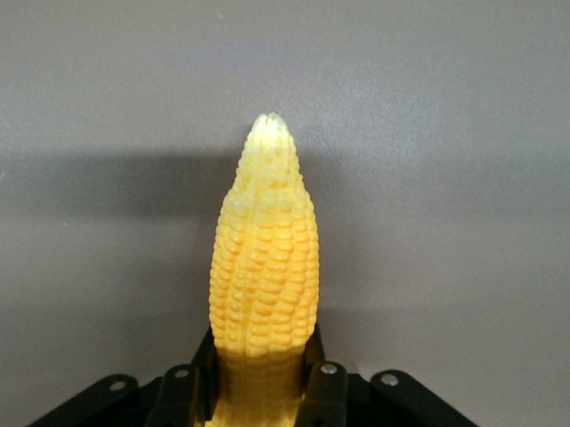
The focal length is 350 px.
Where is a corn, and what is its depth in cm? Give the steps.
Position in the image: (264, 275)
Endpoints: (211, 269), (318, 270)
Size in the image = sqrt((318 - 211)^2 + (270 - 269)^2) = 107 px
True size ≈ 4.1 cm
Distance = focal length * true size / size in the image = 350 * 4.1 / 107 = 13.4 cm
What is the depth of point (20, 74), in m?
0.14
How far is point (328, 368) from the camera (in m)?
0.12
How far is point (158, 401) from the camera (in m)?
0.10
